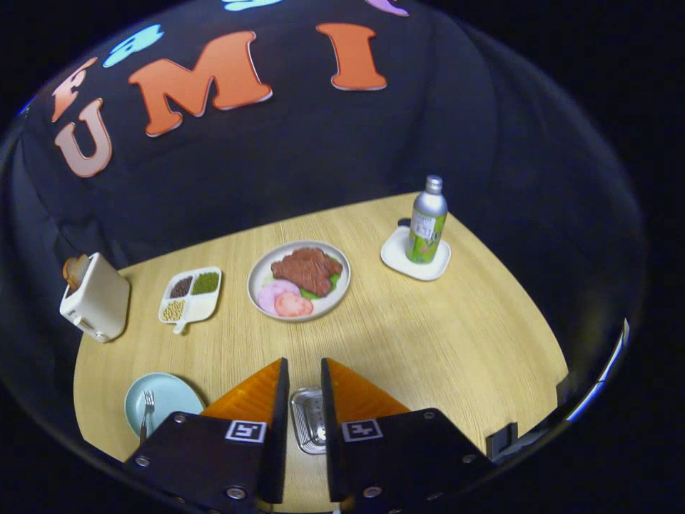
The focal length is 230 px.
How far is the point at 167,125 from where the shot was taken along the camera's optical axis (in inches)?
15.17

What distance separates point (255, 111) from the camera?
44.5 cm

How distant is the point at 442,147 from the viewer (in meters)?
0.62

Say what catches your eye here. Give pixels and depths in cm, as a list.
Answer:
- fork (148, 410): 21.6 cm
- holder (310, 421): 24.4 cm
- pale blue plate (172, 397): 25.5 cm

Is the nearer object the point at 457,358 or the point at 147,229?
the point at 457,358

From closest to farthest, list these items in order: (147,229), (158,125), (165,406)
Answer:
(165,406) → (158,125) → (147,229)

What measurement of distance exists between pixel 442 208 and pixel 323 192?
38.6 cm

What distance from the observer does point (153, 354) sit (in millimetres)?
331

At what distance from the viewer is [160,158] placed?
0.45 metres

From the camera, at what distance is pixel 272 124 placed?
0.48 m

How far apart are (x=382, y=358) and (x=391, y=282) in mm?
177

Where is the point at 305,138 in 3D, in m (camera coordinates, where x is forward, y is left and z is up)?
(0.536, 0.085, 0.357)

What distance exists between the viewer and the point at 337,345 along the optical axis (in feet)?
1.18

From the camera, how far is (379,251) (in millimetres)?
534

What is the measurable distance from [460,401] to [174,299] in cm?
62.3

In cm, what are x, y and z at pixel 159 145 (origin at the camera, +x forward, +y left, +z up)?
(41.9, 47.7, 36.7)

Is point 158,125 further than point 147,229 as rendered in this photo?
No

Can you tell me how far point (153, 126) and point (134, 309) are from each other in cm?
58.7
